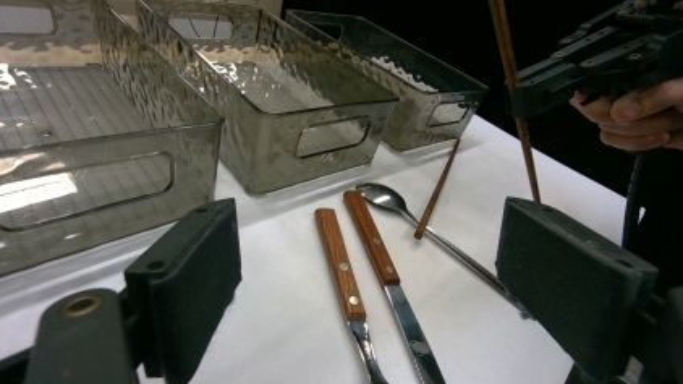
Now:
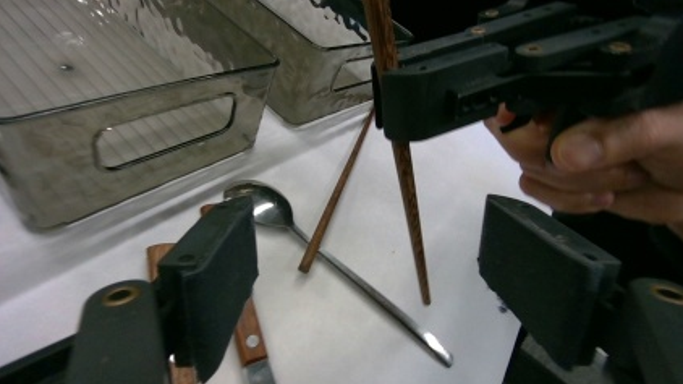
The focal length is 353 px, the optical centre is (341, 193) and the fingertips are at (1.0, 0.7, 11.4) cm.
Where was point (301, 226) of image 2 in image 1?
[412, 212]
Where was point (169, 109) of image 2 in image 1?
[336, 121]
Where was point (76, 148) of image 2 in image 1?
[290, 139]
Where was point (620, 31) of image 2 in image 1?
[638, 46]
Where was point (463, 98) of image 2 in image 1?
[554, 92]
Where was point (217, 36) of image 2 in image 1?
[351, 85]
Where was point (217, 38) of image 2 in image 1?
[351, 86]
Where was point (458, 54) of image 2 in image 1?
[549, 71]
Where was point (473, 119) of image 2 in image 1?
[560, 101]
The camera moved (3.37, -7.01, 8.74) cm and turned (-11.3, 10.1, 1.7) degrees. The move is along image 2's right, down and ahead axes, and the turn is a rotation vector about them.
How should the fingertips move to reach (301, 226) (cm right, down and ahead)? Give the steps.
Same point in image 1: (412, 212)
Lens distortion: small
With the camera's turn undone = (412, 212) rotated by (11.3, -10.1, -1.7) degrees = (349, 141)
Parallax in y = 141 - 226 = -85 px
Pixels from centre = 141 - 193 = -52 px
Depth = (focal length * move down - pixels from centre * move ahead) / parallax = (353 * (-7.01) - (-52) * 8.74) / (-85) = (-2474.53 - (-454.48)) / (-85) = -2020.05 / (-85) = 23.8 cm
Right of the camera = (x - centre x) * depth / focal length = (301 - 341) * 23.8 / 353 = -2.7 cm
Down from the camera = (y - centre y) * depth / focal length = (226 - 193) * 23.8 / 353 = 2.2 cm
From the fingertips = (right, down, depth) - fingertips = (-2.7, 2.2, 23.8) - (1.0, 0.7, 11.4) = (-3.7, 1.5, 12.4) cm
Would closing now pinch that exact spot? no
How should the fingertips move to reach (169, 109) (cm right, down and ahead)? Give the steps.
Same point in image 1: (336, 121)
Lens distortion: small
With the camera's turn undone = (336, 121) rotated by (11.3, -10.1, -1.7) degrees = (267, 43)
Parallax in x = 267 - 169 = 98 px
Pixels from centre = 267 - 341 = -74 px
Depth = (focal length * move right - pixels from centre * move ahead) / parallax = (353 * 3.37 - (-74) * 8.74) / 98 = (1189.61 - (-646.76)) / 98 = 1836.37 / 98 = 18.7 cm
Right of the camera = (x - centre x) * depth / focal length = (169 - 341) * 18.7 / 353 = -9.1 cm
Down from the camera = (y - centre y) * depth / focal length = (109 - 193) * 18.7 / 353 = -4.4 cm
From the fingertips = (right, down, depth) - fingertips = (-9.1, -4.4, 18.7) - (1.0, 0.7, 11.4) = (-10.1, -5.1, 7.3) cm
Would closing now pinch that exact spot? no
